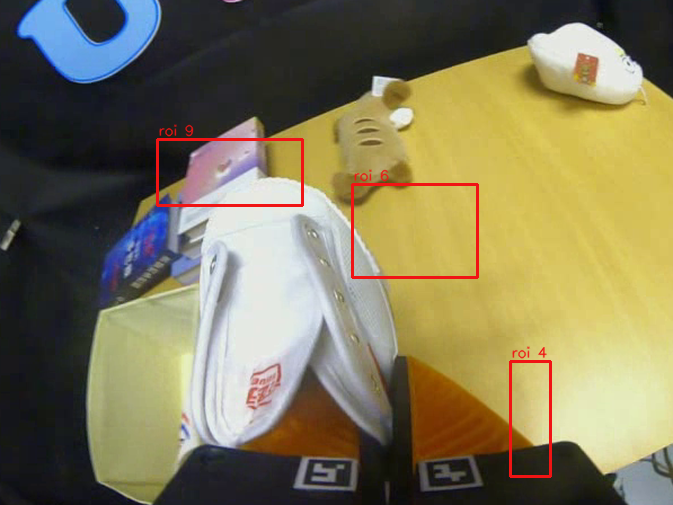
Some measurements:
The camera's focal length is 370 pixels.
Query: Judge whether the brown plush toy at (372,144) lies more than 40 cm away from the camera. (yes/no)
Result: Yes
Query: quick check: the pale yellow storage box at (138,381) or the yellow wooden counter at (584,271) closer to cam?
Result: The yellow wooden counter
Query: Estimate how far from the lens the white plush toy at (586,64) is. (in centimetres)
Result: Approx. 36.0 cm
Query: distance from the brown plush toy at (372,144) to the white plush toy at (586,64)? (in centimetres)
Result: Approx. 34.9 cm
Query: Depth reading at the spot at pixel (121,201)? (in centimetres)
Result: Approx. 93.9 cm
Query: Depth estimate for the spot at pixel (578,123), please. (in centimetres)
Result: Approx. 44.8 cm
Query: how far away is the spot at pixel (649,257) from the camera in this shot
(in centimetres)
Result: Approx. 30.1 cm
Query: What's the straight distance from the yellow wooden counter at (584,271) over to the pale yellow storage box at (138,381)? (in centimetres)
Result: Approx. 56.0 cm
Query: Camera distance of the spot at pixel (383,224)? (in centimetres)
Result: Approx. 50.9 cm
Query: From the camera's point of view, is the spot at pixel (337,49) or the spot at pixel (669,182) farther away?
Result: The spot at pixel (337,49)
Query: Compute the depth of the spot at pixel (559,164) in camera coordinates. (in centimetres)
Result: Approx. 42.8 cm
